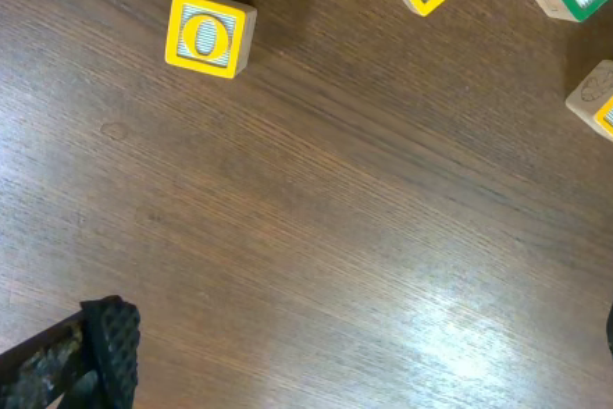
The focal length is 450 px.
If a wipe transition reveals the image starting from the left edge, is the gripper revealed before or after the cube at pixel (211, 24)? after
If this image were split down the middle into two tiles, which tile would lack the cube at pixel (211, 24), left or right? right
